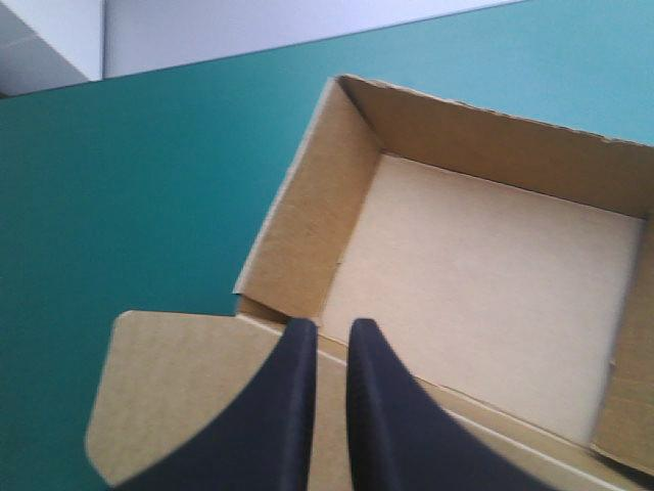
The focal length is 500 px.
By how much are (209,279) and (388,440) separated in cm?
41.5

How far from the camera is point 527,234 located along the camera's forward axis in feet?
1.30

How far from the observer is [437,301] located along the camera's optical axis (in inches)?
15.66

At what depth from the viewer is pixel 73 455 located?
1.453 feet

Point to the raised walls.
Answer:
(308, 215)

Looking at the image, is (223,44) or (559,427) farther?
(223,44)

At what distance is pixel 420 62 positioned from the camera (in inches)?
19.32

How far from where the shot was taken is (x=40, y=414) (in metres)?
0.47

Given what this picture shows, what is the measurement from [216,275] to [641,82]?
1.332 feet

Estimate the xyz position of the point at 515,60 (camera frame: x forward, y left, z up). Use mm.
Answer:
(465, -173, 147)

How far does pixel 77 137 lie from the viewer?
0.57 meters

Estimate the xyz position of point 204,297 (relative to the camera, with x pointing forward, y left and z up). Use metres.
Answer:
(0.465, 0.111, -0.069)

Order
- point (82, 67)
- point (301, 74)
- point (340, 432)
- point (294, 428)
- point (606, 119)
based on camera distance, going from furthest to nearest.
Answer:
point (82, 67)
point (301, 74)
point (606, 119)
point (340, 432)
point (294, 428)

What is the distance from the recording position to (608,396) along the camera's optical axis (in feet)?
1.12

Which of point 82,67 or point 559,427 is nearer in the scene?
point 559,427

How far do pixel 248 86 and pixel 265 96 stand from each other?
2.5 cm

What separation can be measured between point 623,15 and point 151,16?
19.97 inches

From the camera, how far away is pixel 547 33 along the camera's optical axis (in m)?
0.47
